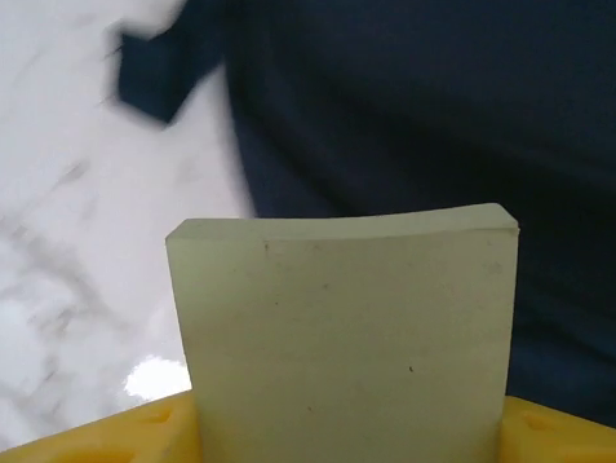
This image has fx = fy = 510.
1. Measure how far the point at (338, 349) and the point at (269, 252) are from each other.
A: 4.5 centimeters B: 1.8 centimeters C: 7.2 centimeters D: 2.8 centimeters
B
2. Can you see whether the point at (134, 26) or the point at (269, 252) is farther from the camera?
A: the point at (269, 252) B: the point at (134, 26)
B
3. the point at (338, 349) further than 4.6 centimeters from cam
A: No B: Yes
B
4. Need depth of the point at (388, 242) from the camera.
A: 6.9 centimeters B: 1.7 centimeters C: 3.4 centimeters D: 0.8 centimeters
A
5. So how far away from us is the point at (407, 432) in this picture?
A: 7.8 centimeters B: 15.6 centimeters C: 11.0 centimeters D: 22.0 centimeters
A
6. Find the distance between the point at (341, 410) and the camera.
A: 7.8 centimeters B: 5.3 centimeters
A
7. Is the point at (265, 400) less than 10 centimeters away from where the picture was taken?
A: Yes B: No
A
